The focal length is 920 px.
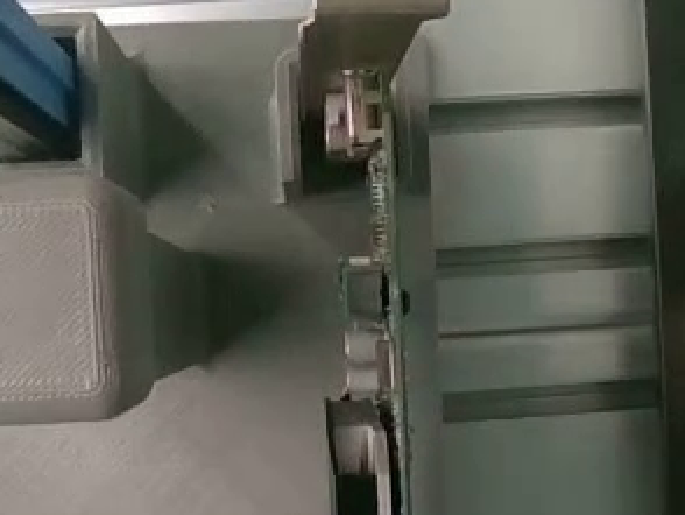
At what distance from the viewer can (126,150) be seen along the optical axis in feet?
0.756

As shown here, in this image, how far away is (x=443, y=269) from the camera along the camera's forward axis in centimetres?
25.4

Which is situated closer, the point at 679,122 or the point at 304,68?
the point at 304,68

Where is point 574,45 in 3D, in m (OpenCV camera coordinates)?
(0.064, -0.058, 0.258)

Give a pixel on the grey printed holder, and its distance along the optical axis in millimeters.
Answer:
(192, 464), 245 millimeters

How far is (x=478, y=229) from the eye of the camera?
0.255 meters

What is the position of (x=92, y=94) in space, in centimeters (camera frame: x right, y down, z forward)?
(-5.6, -3.6, 21.1)

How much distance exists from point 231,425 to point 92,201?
14.7cm

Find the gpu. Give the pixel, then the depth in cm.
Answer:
(373, 464), 17.0 cm

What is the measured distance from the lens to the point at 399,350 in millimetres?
168

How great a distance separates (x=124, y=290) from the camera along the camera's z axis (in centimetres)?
11.0

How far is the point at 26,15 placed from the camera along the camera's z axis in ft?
0.588

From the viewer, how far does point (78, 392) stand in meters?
0.106

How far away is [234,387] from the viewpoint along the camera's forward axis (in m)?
0.246

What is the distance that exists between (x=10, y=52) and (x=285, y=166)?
2.60 inches

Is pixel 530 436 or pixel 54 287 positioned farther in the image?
pixel 530 436

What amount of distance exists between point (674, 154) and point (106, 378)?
17.9cm

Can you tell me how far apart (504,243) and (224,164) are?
0.079 m
